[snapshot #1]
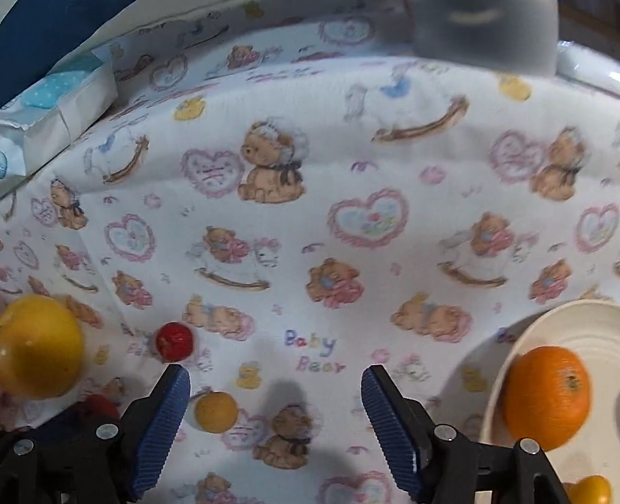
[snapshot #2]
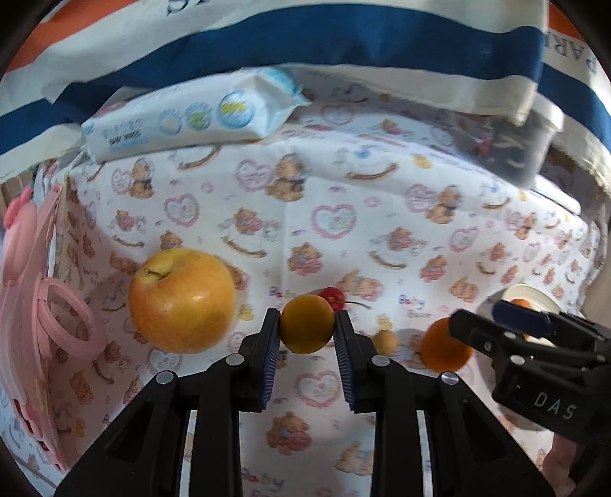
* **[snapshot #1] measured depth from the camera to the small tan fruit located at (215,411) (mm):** 140
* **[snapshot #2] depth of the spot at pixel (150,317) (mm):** 123
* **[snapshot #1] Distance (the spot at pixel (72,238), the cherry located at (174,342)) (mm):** 100
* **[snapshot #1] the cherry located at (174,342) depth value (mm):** 177
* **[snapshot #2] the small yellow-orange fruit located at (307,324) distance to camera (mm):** 103
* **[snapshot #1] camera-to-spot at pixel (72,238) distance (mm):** 163
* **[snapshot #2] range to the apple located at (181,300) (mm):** 134
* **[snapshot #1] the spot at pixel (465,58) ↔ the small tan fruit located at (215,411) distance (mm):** 204
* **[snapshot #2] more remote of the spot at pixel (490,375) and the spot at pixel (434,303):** spot at pixel (434,303)
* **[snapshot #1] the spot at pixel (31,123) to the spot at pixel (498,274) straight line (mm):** 277
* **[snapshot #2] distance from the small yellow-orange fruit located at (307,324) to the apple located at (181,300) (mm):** 86
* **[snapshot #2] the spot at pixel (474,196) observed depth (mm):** 161
